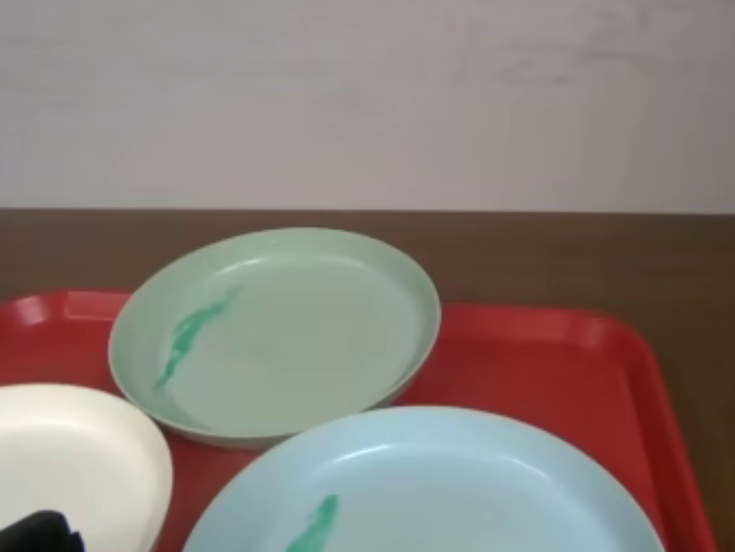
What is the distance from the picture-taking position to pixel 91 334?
1.527 ft

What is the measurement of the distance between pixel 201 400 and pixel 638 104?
402 mm

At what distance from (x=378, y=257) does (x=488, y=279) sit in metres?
0.091

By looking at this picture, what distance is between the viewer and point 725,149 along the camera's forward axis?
565 mm

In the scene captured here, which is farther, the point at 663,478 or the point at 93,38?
the point at 93,38

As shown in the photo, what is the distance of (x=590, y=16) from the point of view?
20.87 inches

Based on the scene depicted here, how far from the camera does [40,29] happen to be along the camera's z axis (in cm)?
58.6

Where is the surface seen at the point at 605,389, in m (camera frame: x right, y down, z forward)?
(0.133, 0.063, 0.388)

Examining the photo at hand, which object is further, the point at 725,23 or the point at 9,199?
the point at 9,199

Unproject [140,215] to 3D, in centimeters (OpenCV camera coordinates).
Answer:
(-19.6, -5.3, 63.8)

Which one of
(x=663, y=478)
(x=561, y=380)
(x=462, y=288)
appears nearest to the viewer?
(x=663, y=478)

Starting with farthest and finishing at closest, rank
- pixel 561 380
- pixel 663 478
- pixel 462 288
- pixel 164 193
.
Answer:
1. pixel 164 193
2. pixel 462 288
3. pixel 561 380
4. pixel 663 478

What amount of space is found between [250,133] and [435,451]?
0.362 meters

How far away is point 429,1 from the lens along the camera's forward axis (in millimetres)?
540

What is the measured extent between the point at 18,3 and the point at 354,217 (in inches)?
12.18

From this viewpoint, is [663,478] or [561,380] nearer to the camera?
[663,478]

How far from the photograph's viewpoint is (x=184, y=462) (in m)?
0.356

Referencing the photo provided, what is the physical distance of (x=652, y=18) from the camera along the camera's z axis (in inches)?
20.69

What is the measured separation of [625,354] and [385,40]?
0.305 metres

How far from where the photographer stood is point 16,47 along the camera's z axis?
0.596m

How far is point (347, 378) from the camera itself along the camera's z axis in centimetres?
39.9

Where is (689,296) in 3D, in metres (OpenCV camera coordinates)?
(0.221, 0.014, 0.475)

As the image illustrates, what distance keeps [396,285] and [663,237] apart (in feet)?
0.811
